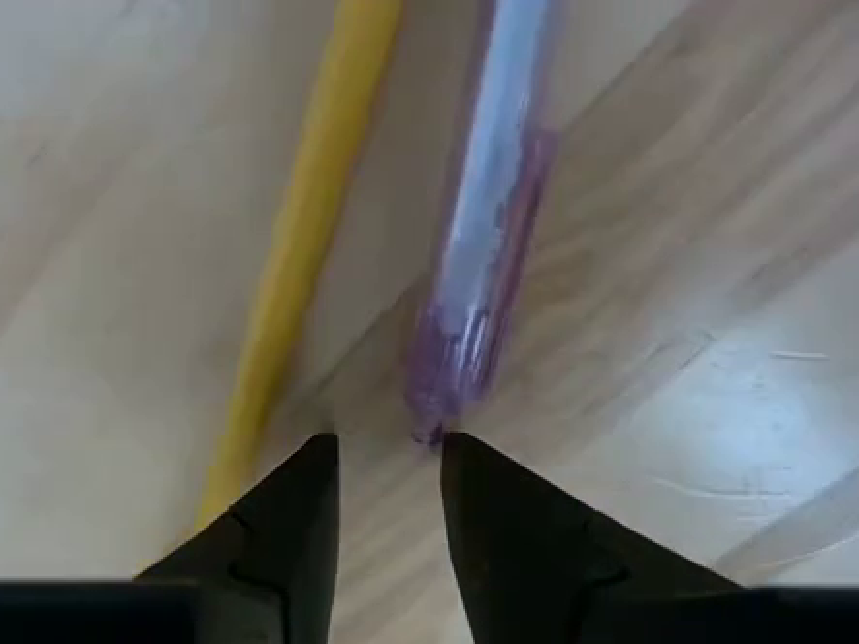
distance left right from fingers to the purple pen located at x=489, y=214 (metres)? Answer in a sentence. Measured sideways from the fingers, the position of the purple pen located at x=489, y=214 is 0.012 metres right.
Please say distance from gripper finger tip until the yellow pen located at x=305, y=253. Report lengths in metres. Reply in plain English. Straight-line range from the fingertips to the yellow pen located at x=305, y=253: 0.041 metres.
